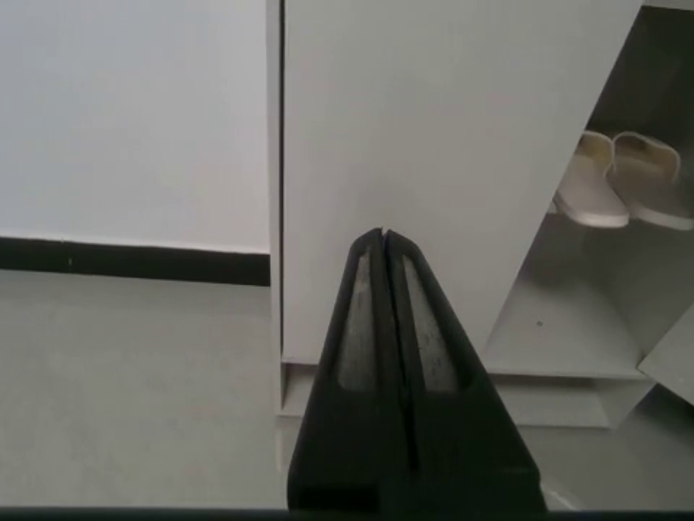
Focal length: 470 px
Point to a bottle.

I can't find the bottle in this picture.

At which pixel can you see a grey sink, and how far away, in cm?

I don't see the grey sink anywhere in the frame.

Find the white slippers and give the pixel.

column 629, row 183

